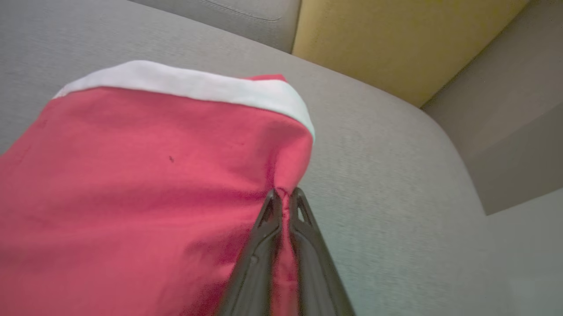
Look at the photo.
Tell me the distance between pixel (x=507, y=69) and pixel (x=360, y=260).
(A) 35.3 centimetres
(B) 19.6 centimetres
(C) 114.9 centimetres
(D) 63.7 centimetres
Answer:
A
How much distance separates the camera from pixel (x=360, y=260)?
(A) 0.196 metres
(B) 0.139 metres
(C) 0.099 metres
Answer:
A
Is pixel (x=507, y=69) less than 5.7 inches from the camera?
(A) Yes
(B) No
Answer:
B
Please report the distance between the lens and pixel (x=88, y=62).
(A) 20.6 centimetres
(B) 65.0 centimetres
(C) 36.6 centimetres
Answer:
A
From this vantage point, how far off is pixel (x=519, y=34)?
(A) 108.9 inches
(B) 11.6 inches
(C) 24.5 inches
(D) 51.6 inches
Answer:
B
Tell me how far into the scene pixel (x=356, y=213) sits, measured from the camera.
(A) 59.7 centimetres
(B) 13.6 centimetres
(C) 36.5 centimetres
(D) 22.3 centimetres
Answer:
D
